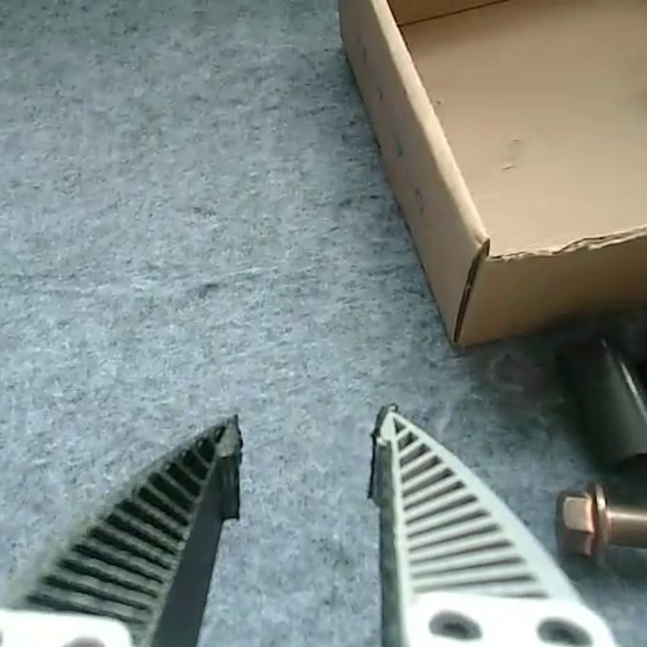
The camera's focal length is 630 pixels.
Tip to tip, the sleeves measures about 0.033 metres.
Looking through the camera, the loose bolt is about 0.152 metres away.
The camera is separated from the sleeves by 0.166 metres.
